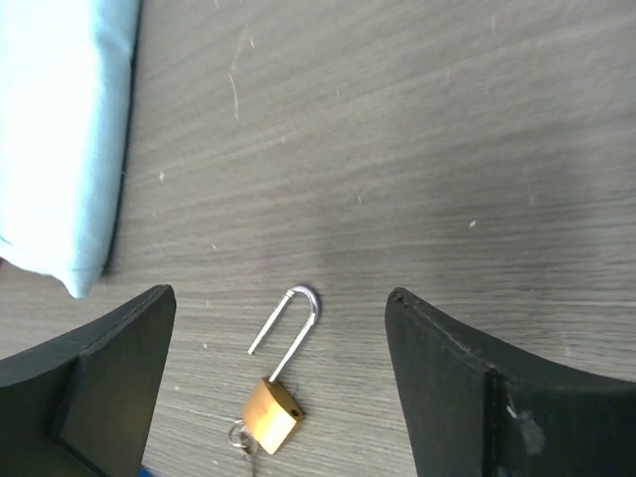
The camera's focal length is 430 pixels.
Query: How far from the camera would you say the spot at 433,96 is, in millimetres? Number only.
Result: 190
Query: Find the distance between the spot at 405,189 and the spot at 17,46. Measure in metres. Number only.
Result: 0.365
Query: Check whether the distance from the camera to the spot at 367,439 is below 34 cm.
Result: Yes.
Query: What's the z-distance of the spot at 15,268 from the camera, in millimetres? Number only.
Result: 447
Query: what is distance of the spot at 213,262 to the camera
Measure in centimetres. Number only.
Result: 26.5
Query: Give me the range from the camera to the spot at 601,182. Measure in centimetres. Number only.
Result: 15.5
